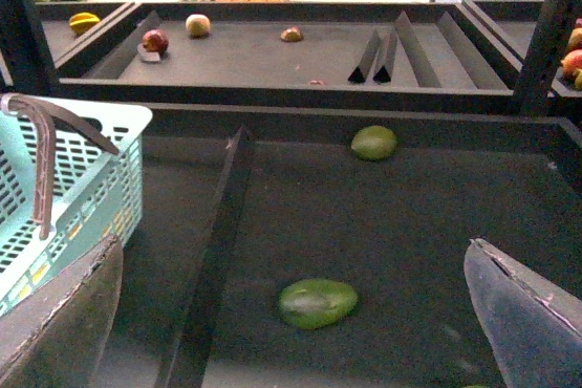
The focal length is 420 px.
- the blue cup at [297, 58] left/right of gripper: No blue cup visible
